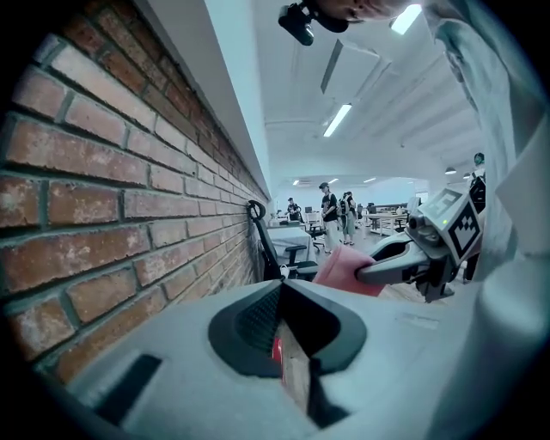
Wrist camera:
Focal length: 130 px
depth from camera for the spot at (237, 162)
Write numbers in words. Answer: eighty-five centimetres
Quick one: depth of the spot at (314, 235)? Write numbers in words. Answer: three hundred twenty-six centimetres
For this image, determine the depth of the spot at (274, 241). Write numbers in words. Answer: one hundred fifty-one centimetres
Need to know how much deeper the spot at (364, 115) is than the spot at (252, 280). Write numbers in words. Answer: one hundred thirty-seven centimetres
